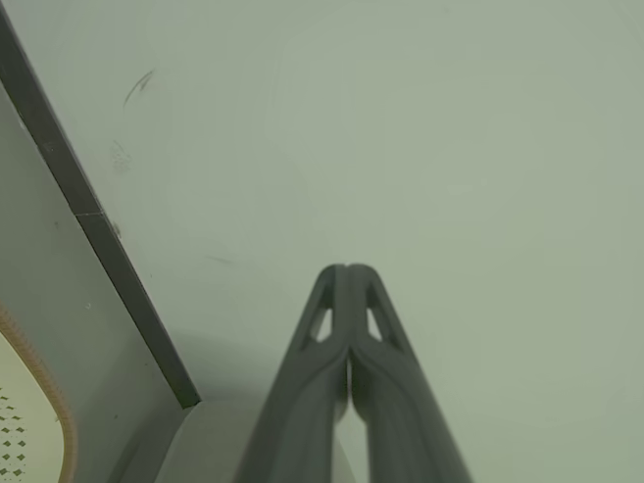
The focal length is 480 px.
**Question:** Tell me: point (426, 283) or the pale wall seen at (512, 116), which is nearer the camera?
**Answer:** The pale wall seen at (512, 116).

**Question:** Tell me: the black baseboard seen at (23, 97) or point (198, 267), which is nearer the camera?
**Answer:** The black baseboard seen at (23, 97).

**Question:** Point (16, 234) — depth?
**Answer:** 65.1 cm.

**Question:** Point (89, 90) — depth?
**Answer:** 63.2 cm.

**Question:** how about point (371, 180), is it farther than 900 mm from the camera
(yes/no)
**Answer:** No.

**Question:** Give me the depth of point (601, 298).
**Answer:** 64.1 cm.

